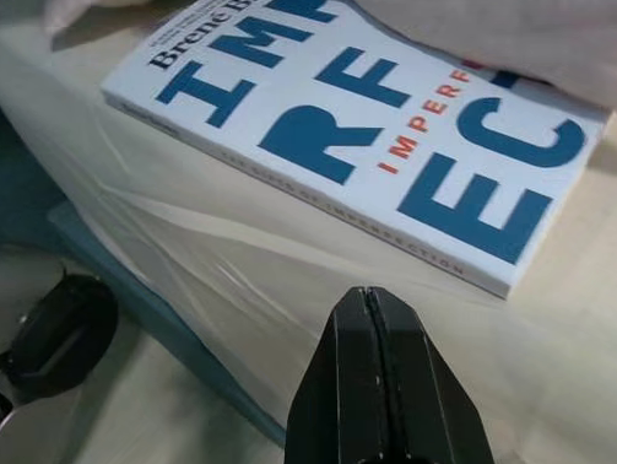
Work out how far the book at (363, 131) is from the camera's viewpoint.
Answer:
Its depth is about 17.7cm.
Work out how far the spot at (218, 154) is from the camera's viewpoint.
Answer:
Its depth is about 19.8cm.
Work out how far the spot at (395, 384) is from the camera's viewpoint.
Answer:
Its depth is about 7.4cm.
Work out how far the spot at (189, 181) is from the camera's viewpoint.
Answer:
Its depth is about 21.4cm.
